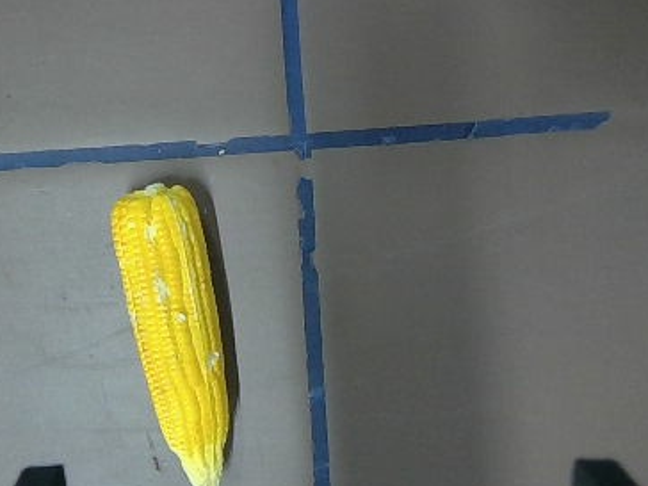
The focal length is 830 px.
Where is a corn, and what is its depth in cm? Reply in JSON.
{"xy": [159, 235], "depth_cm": 45.9}
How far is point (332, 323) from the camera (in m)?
0.509
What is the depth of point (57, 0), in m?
0.494
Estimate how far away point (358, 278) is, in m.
0.506
